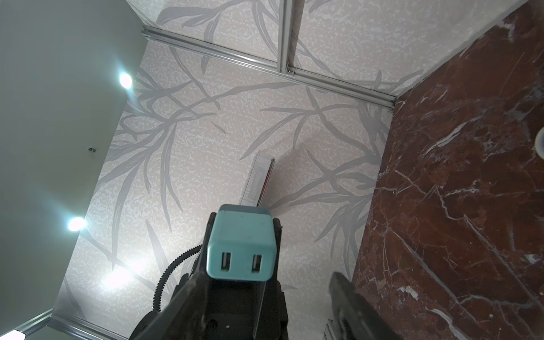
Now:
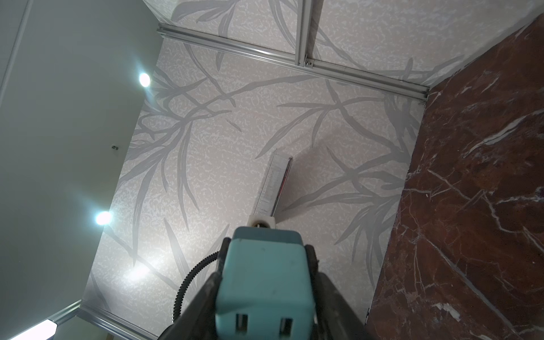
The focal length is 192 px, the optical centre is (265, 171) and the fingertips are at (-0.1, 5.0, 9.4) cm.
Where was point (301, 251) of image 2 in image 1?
[269, 218]
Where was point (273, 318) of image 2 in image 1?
[248, 255]
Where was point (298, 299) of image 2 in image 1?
[265, 242]
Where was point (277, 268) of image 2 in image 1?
[250, 228]
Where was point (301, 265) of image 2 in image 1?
[268, 225]
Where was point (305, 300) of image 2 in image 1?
[270, 243]
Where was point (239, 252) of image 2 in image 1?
[224, 217]
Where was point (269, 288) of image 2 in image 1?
[245, 235]
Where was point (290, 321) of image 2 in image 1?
[259, 257]
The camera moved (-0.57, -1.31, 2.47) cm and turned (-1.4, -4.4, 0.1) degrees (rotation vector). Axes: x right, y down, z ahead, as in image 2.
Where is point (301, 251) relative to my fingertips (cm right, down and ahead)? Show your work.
Same point in image 1: (269, 218)
Lens distortion: small
With the camera's turn undone = (269, 218) rotated by (1.4, 4.4, -0.1) degrees = (284, 213)
Disparity in y = 213 − 251 = -38 px
Pixels from centre = 213 − 171 = 42 px
Depth = (focal length × move down − pixels from centre × move ahead) / disparity = (192 × (-1.31) − 42 × 2.47) / (-38) = (-251.52 − 103.74) / (-38) = -355.26 / (-38) = 9.3 cm
Right of the camera ≈ 1.8 cm
Down from the camera ≈ 3.7 cm
Offset = (right, down, depth) − fingertips = (1.8, 3.7, 9.3) − (-0.1, 5.0, 9.4) = (1.9, -1.3, -0.1) cm
If I closed now, would that point be between the fingertips? maybe
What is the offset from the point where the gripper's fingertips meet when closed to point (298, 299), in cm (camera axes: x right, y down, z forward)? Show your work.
Same point in image 1: (265, 242)
Lens distortion: small
With the camera's turn undone = (265, 242) rotated by (1.4, 4.4, -0.1) degrees = (280, 237)
Disparity in y = 237 − 299 = -62 px
Pixels from centre = 237 − 171 = 66 px
Depth = (focal length × move down − pixels from centre × move ahead) / disparity = (192 × (-1.31) − 66 × 2.47) / (-62) = (-251.52 − 163.02) / (-62) = -414.54 / (-62) = 6.7 cm
Right of the camera ≈ 1.2 cm
Down from the camera ≈ 4.2 cm
Offset = (right, down, depth) − fingertips = (1.2, 4.2, 6.7) − (-0.1, 5.0, 9.4) = (1.3, -0.8, -2.7) cm
If I closed now, would that point be between the fingertips? no
